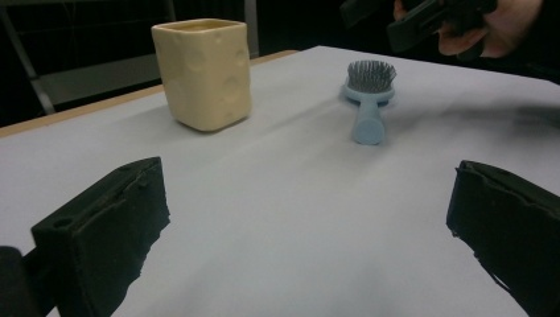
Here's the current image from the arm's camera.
I'm curious how wide the cup is. Give it in cm. Tell me briefly.
Answer: Maybe 9.6 centimetres.
Which has the lower depth value, the brush or the cup? Tell me briefly.
Answer: Going with the cup.
